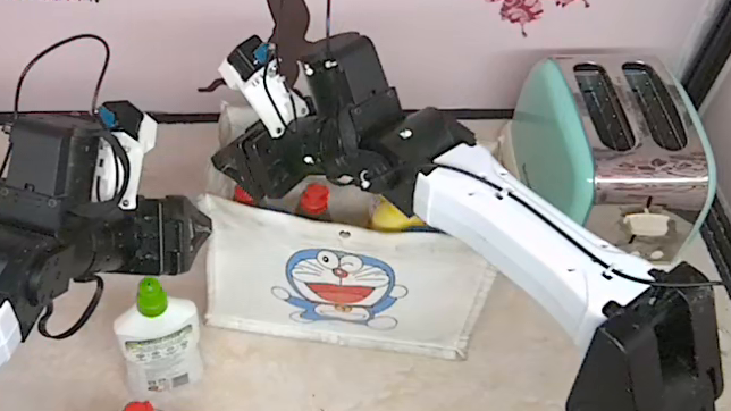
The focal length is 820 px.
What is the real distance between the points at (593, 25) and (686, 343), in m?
0.75
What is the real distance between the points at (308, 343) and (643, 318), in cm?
46.9
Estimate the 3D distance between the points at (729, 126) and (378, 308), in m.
0.65
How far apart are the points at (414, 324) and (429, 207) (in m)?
0.34
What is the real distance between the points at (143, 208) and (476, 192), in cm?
26.9
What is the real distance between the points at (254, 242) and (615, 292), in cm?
39.7
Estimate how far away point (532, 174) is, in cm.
109.1
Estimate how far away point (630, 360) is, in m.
0.52
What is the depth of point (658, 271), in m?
0.56
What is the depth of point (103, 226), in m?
0.66
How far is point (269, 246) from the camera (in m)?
0.86
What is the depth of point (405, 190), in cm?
64.7
